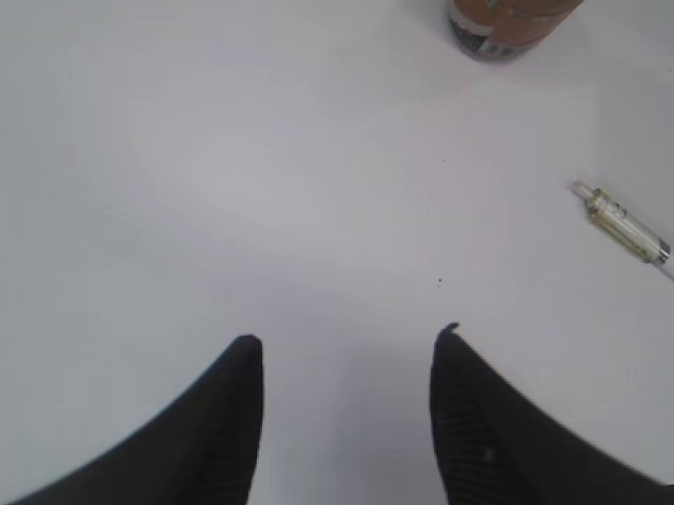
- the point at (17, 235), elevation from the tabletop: 0 millimeters.
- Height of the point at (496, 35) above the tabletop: 33 millimeters.
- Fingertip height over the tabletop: 160 millimeters.
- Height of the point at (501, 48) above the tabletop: 21 millimeters.
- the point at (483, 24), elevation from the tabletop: 35 millimeters.
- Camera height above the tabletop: 281 millimeters.
